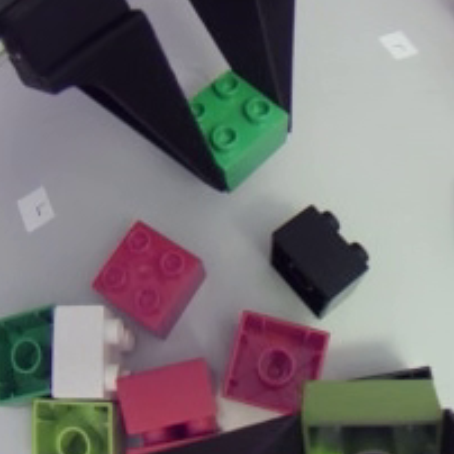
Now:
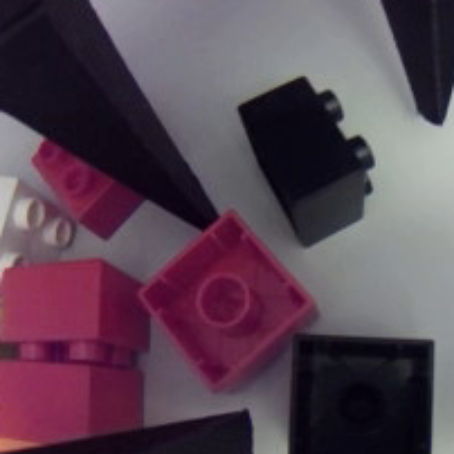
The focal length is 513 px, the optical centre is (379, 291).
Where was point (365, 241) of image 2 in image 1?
[352, 305]
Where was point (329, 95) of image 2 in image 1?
[327, 214]
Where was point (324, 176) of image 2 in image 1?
[343, 274]
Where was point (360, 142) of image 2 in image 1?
[358, 245]
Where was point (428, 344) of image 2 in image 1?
[427, 370]
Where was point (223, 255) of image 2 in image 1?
[272, 336]
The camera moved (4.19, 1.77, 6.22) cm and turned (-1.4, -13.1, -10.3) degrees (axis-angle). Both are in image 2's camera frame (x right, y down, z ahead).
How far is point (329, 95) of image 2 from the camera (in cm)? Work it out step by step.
Same point in image 1: (327, 214)
Lens distortion: too large to triangulate
Depth ≈ 12.1 cm
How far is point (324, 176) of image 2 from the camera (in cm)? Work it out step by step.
Same point in image 1: (343, 274)
Lens distortion: small
Without the rotation = (343, 274) rotated by (1.4, 13.1, 10.3) degrees = (465, 266)
Parallax in x = 465 - 324 = 141 px
Pixels from centre = 465 - 379 = 86 px
Depth = (focal length · move right - pixels from centre · move ahead) / parallax = (513 · 4.19 - 86 · 6.22) / 141 = (2149.47 - 534.92) / 141 = 1614.55 / 141 = 11.5 cm
